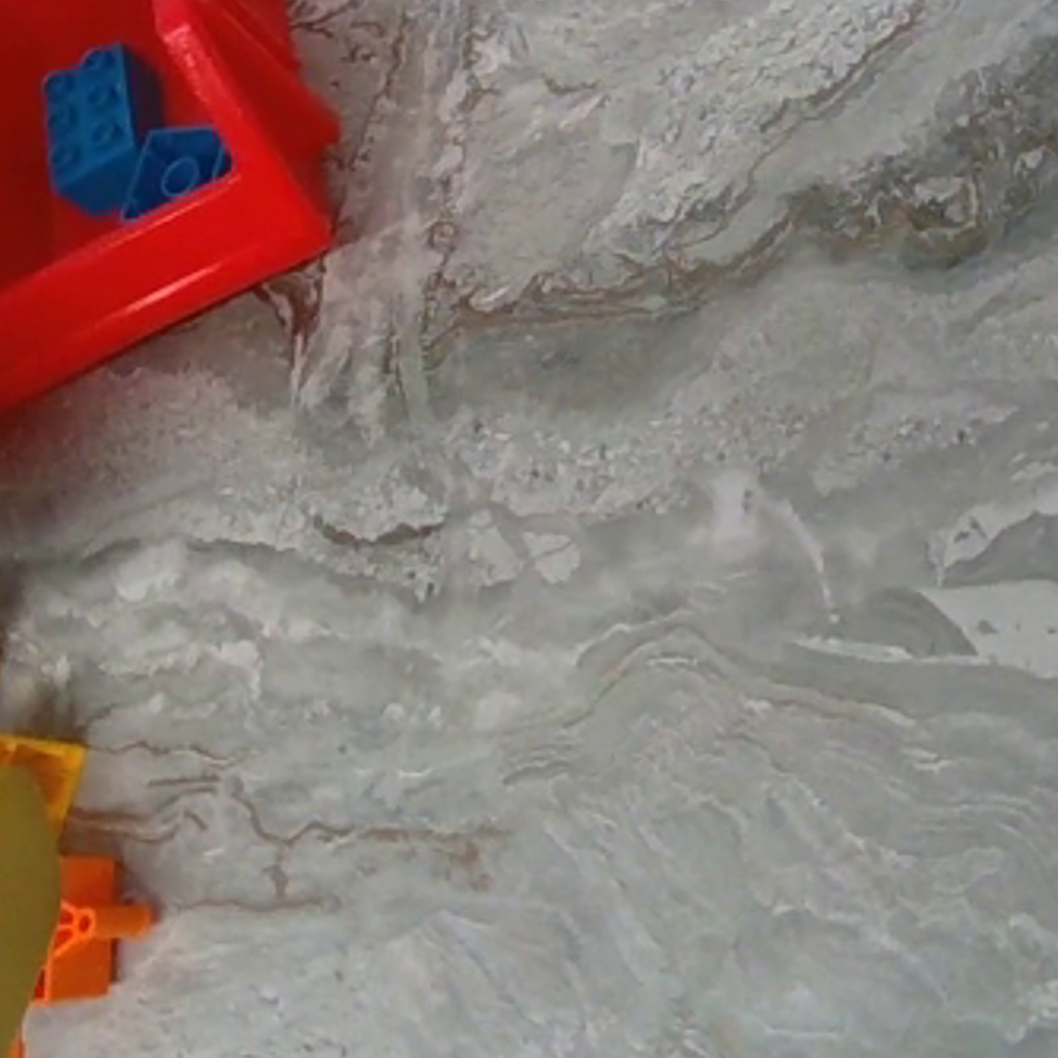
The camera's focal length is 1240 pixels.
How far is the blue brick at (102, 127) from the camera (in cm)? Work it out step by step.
Physical size ≈ 5.3 cm
Endpoints: (102, 49), (102, 213)
Size in the image = 213 - 49 = 164 px
Distance from the camera = focal length · physical size / size in the image = 1240 · 5.3 / 164 = 40.1 cm
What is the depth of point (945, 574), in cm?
26.6
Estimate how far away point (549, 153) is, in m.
0.349
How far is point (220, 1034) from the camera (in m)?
0.287
